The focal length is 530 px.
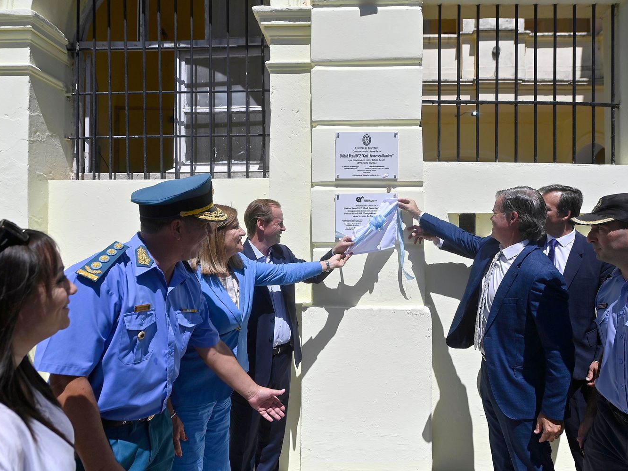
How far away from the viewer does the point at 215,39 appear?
15.5 ft

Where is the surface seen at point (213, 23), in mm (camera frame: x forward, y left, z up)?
(4972, 934, 1978)

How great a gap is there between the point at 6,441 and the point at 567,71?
1591cm

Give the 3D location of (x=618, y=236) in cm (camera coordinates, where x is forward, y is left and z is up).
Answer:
(227, -132, 0)

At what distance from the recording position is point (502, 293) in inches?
107

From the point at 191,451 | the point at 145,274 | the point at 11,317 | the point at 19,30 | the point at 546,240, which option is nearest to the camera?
the point at 11,317

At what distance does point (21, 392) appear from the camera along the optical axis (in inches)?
50.1

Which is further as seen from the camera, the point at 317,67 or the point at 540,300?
the point at 317,67

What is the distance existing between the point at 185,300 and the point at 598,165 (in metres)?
3.00

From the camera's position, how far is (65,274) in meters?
1.74

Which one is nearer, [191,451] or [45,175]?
[191,451]

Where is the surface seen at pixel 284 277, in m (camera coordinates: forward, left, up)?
(3.12, 0.17, -0.25)

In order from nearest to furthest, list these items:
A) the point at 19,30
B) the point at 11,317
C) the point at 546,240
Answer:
the point at 11,317 → the point at 546,240 → the point at 19,30

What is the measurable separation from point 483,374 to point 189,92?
3.19 m

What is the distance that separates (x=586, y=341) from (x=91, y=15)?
16.0ft

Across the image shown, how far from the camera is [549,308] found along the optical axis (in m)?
2.56

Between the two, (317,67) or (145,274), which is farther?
(317,67)

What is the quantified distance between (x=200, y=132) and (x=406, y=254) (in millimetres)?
2286

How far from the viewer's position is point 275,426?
339 cm

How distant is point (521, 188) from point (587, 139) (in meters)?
13.3

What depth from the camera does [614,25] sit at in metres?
3.96

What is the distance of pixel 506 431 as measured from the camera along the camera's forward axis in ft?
8.90

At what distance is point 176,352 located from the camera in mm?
2083
